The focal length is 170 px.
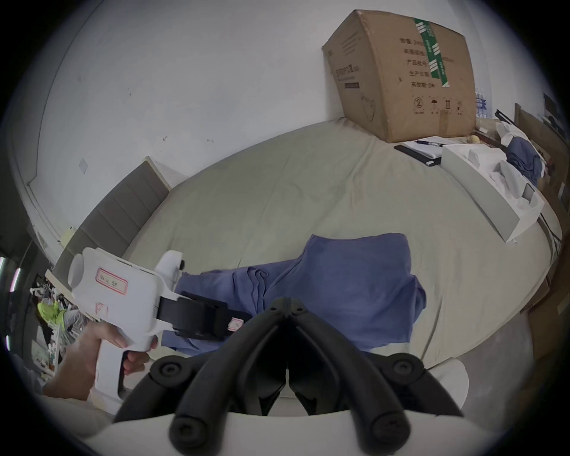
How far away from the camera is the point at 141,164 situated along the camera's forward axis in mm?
960

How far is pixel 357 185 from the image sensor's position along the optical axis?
1.190 ft

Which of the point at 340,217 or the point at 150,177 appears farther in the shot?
the point at 150,177

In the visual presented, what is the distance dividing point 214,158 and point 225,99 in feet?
1.47

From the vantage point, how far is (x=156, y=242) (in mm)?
575

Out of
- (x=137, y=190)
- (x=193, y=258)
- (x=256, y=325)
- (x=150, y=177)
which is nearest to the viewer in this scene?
(x=256, y=325)

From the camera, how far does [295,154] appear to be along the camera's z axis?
629 mm

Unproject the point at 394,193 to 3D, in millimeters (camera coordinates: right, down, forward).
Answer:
(235, -74, 308)

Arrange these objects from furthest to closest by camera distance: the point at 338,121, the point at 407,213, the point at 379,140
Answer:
the point at 338,121 > the point at 379,140 > the point at 407,213

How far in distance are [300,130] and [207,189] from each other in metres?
0.64

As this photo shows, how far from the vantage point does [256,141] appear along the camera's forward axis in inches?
41.21

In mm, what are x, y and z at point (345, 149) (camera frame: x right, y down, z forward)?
(212, -275, 525)

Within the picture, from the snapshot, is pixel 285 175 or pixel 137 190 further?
pixel 137 190

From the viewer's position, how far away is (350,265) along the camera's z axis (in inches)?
7.79

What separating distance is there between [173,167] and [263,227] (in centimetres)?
126.3

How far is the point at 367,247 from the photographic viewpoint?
0.677 ft

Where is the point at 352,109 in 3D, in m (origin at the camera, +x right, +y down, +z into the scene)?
(0.358, -0.630, 0.702)

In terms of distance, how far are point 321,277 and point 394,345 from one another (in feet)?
0.43

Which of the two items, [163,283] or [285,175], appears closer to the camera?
[163,283]

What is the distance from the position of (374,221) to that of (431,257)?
122mm

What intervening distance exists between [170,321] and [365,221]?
12.96 inches

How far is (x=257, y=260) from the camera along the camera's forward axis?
12.40 inches

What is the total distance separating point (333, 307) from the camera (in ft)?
0.56
